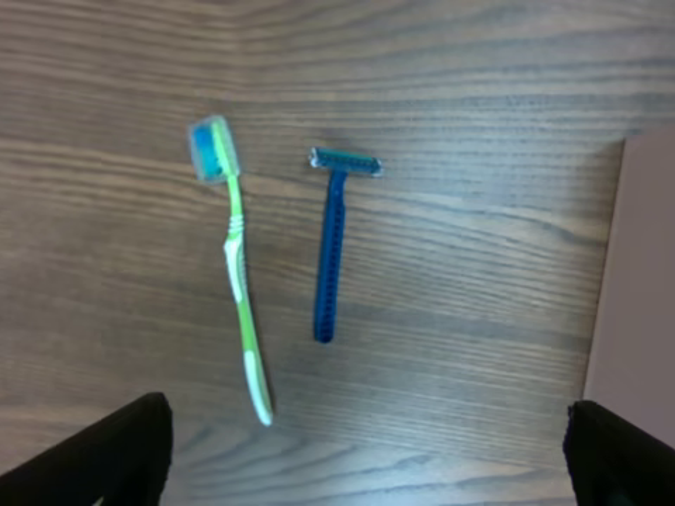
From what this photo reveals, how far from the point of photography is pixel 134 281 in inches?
11.39

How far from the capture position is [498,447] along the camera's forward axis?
0.928ft

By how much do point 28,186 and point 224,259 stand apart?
4.94 inches

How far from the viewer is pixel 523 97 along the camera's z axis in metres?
0.26

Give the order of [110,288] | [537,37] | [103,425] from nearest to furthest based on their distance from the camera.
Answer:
[103,425], [537,37], [110,288]

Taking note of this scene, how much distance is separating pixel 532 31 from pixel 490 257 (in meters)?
0.14

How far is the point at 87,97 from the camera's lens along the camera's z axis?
28.1 cm

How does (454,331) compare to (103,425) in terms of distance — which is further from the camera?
(454,331)

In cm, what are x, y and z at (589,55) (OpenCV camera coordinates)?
(14.9, -11.7, 25.8)

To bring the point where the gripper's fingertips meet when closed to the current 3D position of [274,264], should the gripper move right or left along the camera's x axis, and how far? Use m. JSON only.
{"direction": "left", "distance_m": 0.044}

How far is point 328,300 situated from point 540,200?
5.59 inches

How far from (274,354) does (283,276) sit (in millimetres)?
50

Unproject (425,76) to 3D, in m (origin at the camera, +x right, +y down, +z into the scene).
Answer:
(0.052, -0.104, 0.266)

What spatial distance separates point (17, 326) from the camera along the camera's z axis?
0.30 m

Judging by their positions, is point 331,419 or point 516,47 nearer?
point 516,47

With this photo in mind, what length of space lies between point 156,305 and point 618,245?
281 mm

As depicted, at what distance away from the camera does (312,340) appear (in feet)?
0.94

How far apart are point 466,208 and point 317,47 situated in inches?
5.11

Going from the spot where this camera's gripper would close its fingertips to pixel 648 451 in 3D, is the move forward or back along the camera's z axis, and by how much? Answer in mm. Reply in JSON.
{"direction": "back", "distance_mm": 29}

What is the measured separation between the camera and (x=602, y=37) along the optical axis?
0.842ft

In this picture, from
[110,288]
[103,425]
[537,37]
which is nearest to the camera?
[103,425]

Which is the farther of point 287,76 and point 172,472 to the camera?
point 172,472

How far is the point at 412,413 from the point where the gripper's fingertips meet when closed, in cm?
20.6

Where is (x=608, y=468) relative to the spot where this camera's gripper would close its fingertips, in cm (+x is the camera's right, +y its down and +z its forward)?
(4.0, 0.4, -2.0)

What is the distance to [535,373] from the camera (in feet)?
0.91

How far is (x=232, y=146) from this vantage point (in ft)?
0.88

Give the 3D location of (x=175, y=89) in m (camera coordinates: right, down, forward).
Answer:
(-0.095, -0.097, 0.277)
